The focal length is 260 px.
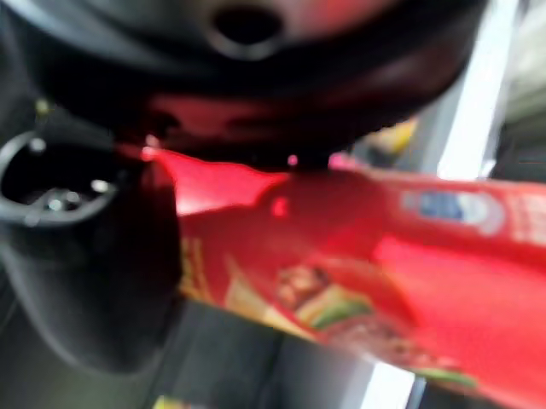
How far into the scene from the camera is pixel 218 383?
484mm

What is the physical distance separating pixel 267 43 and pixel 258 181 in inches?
1.81

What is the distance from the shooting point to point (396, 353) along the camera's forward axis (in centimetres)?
7.6

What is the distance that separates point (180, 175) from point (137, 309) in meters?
0.044

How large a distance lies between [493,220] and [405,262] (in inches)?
0.93

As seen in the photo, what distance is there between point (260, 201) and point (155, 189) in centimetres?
3.1

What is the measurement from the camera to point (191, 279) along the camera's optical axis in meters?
0.092

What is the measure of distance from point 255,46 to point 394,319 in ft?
0.243

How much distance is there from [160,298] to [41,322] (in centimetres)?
3.0

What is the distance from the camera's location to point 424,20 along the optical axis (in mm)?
41

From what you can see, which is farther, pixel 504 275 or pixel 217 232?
pixel 217 232

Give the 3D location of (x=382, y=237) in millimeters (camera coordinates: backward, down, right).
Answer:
(-72, 6, 31)

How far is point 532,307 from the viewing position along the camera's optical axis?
0.057 meters

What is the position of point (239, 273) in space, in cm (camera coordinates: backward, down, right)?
(-8.5, 1.9, -1.1)

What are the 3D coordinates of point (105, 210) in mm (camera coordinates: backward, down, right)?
(-56, -1, -36)

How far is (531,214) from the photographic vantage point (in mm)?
64

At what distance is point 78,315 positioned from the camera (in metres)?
0.068

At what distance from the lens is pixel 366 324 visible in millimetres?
76

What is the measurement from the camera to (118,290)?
0.068 meters

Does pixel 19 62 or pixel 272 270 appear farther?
pixel 272 270

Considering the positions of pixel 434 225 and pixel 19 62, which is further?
pixel 434 225
